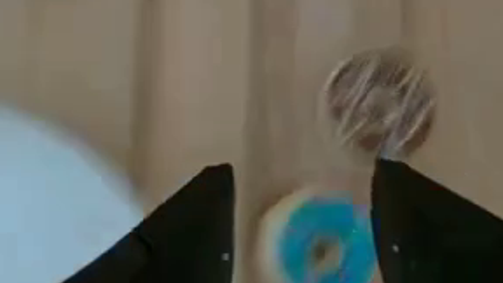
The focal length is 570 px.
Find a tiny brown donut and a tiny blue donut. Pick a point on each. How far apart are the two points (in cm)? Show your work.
Tiny brown donut: at (376, 100), depth ≈ 26.2 cm
Tiny blue donut: at (320, 250), depth ≈ 24.3 cm
Gap in the image plane ≈ 7.0 cm
Depth gap = 26.2 - 24.3 = 1.9 cm
Total distance = √(gap in the image plane² + depth gap²) = √(7.0² + 1.9²) = 7.3 cm
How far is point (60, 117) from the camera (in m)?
0.246
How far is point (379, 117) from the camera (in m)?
0.260
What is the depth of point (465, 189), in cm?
26.6
